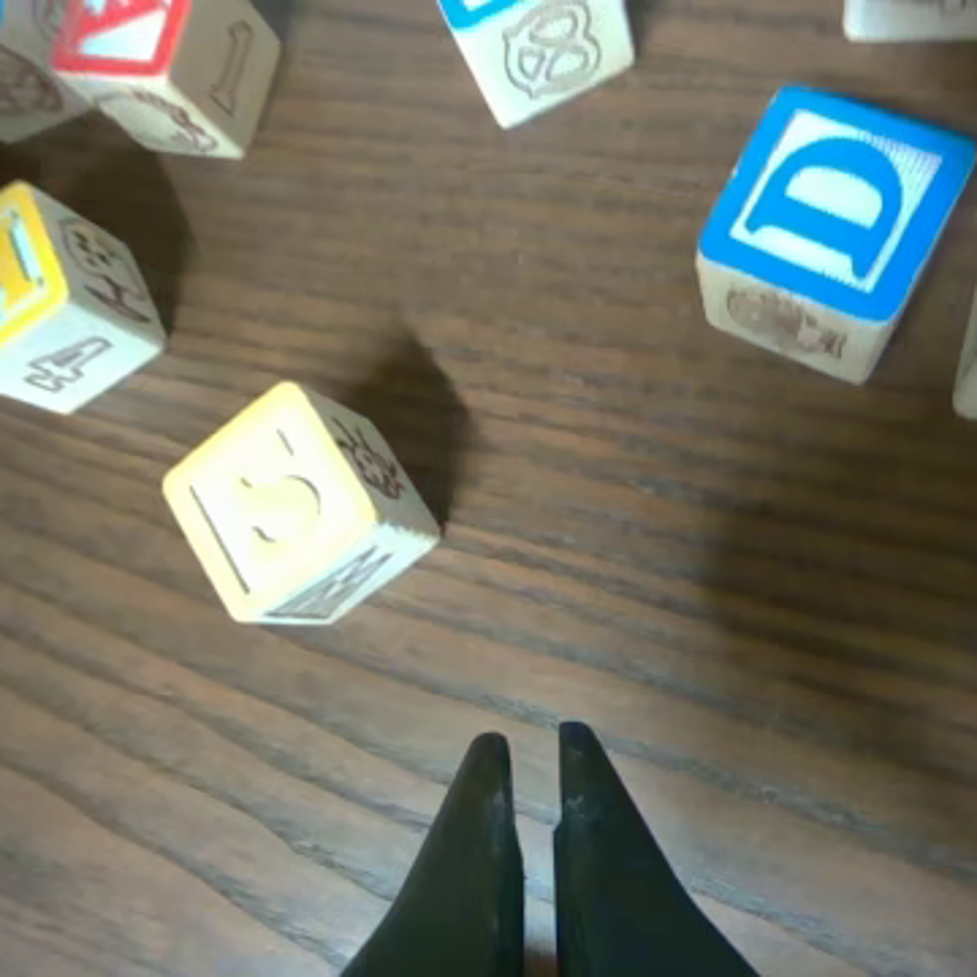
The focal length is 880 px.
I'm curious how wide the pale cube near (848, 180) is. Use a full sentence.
In reality, the pale cube near (848, 180) is 3.1 cm wide.
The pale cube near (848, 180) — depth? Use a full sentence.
The scene depth at the pale cube near (848, 180) is 12.7 cm.
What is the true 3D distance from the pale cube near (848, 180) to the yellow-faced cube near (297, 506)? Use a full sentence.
The 3D distance between the pale cube near (848, 180) and the yellow-faced cube near (297, 506) comes to 9.7 cm.
